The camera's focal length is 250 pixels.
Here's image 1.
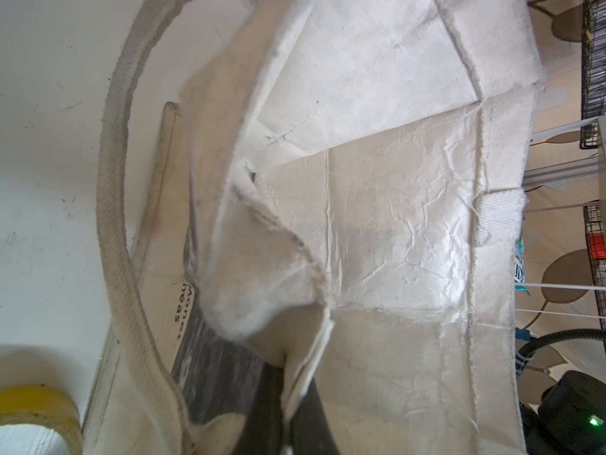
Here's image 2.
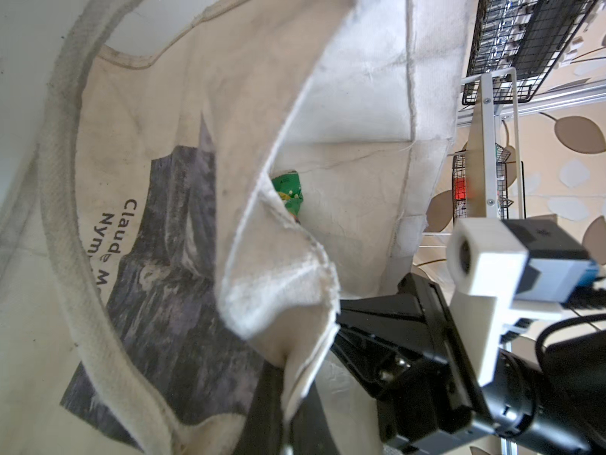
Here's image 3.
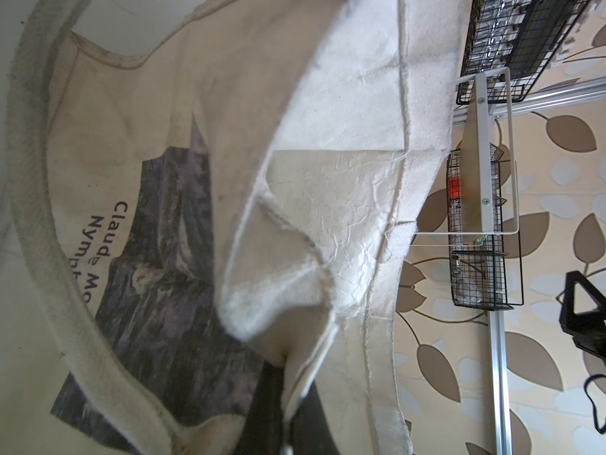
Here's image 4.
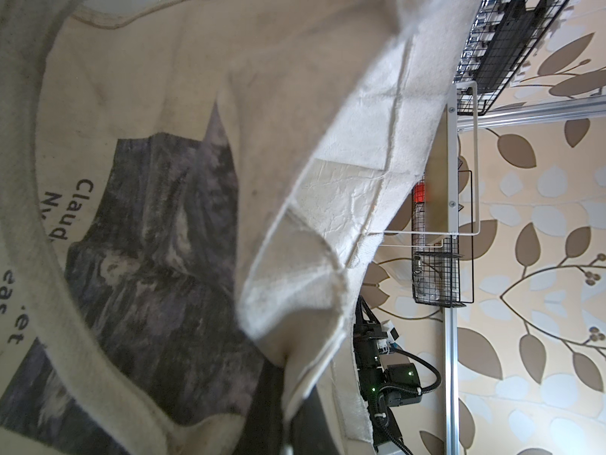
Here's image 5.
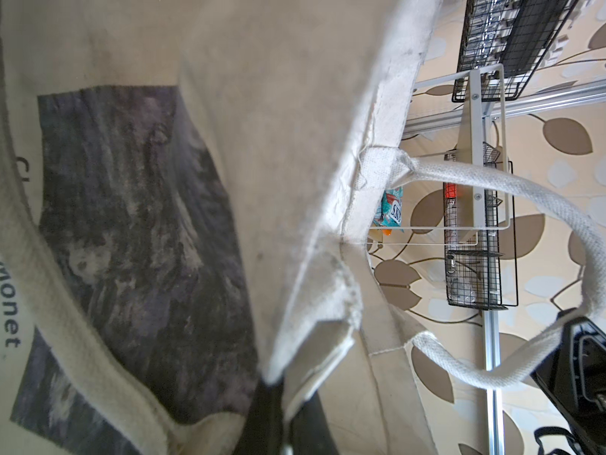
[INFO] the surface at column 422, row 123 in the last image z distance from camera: 83.6 cm
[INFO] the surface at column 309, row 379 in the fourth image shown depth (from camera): 7.5 cm
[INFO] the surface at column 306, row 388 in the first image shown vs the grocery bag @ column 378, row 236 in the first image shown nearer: The surface at column 306, row 388 in the first image shown
